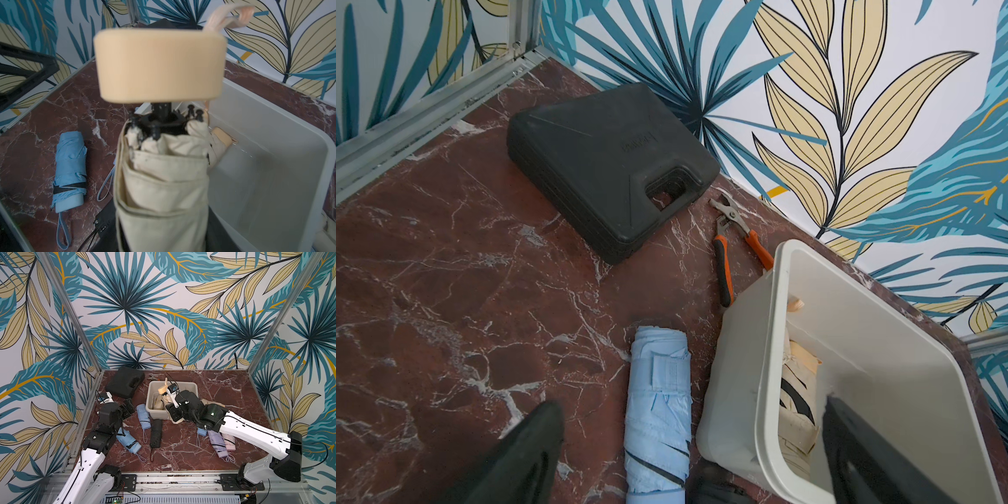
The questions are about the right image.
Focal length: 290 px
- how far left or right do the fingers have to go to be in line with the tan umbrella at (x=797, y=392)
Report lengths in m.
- right 0.133 meters
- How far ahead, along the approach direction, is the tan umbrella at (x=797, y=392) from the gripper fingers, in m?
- around 0.183 meters
